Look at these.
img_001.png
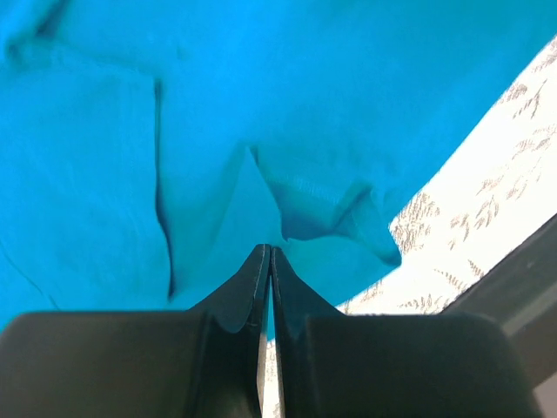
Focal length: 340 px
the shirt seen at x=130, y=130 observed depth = 20cm
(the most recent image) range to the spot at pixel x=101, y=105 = 20cm
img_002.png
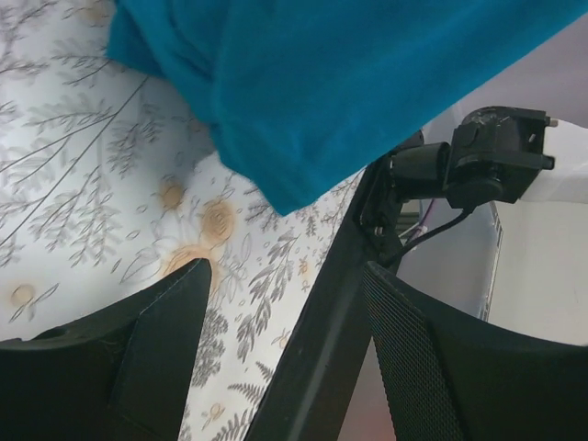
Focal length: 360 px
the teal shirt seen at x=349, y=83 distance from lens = 13cm
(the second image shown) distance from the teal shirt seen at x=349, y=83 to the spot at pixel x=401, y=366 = 9cm
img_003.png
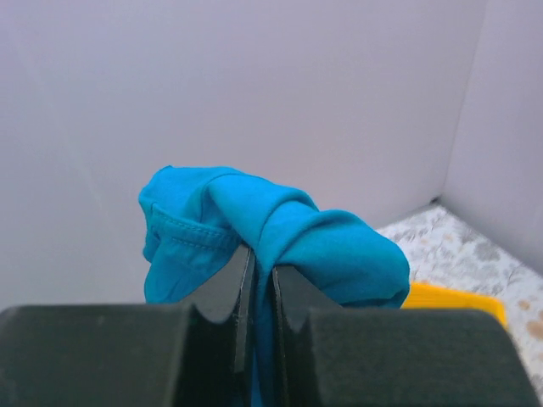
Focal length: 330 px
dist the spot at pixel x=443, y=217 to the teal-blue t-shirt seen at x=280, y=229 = 85cm
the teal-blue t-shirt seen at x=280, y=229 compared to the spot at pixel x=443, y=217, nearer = The teal-blue t-shirt seen at x=280, y=229
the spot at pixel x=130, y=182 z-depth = 60cm
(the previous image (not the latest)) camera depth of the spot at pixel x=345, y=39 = 12cm
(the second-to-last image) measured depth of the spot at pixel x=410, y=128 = 14cm
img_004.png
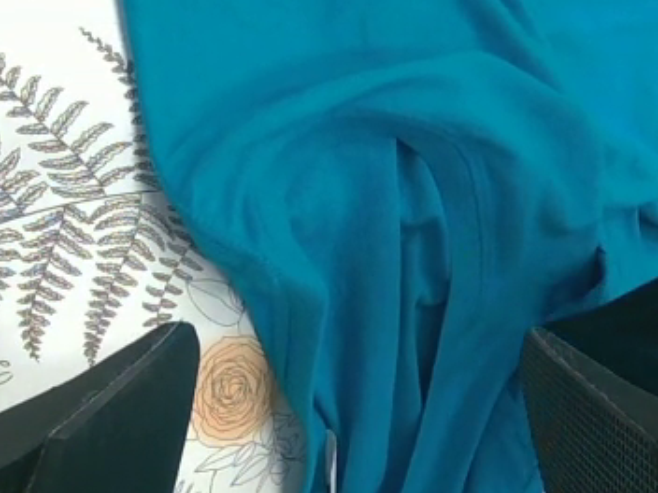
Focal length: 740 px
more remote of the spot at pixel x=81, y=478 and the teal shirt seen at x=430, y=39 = The teal shirt seen at x=430, y=39
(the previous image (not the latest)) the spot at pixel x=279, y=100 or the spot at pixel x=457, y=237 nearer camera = The spot at pixel x=279, y=100
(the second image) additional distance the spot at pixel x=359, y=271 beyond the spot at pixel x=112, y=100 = 19cm
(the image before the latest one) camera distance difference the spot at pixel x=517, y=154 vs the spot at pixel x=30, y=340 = 65cm
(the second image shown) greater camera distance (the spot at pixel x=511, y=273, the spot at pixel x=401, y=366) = The spot at pixel x=511, y=273
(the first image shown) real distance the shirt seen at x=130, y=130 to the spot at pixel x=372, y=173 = 15cm
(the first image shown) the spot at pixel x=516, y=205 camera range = 24cm
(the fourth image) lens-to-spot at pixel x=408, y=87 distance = 27cm
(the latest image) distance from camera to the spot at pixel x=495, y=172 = 32cm
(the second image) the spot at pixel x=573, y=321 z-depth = 132cm
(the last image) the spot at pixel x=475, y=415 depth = 32cm
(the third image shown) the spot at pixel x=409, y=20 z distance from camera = 63cm
